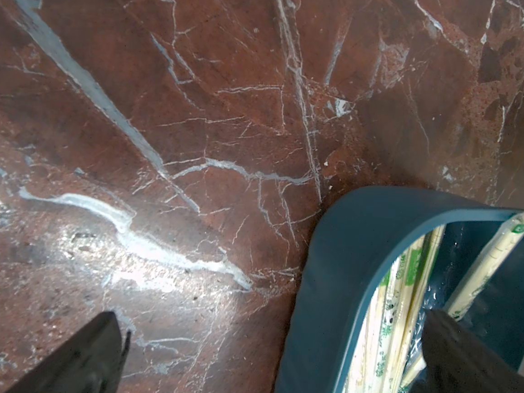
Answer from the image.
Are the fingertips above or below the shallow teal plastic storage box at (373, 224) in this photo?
below
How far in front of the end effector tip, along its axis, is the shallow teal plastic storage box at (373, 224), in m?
0.061 m
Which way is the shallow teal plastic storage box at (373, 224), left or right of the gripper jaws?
right
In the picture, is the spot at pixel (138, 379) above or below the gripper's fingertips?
below
